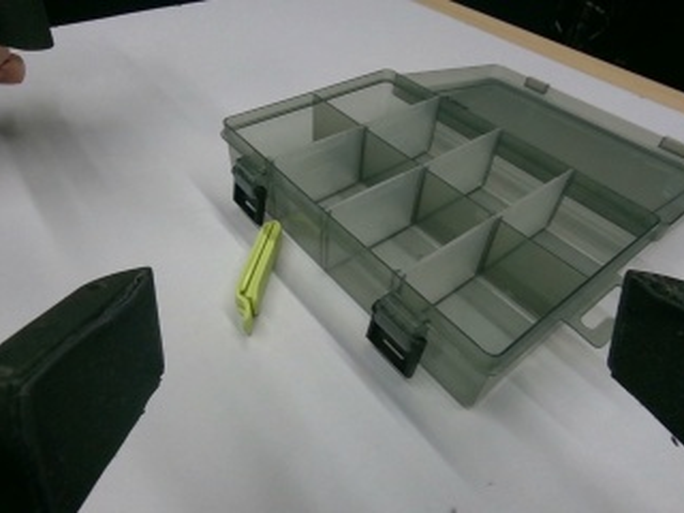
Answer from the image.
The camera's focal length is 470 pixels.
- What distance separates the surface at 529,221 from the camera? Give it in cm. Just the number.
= 24.3
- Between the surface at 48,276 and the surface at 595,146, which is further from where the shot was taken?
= surface at 595,146
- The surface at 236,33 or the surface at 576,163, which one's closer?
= surface at 576,163
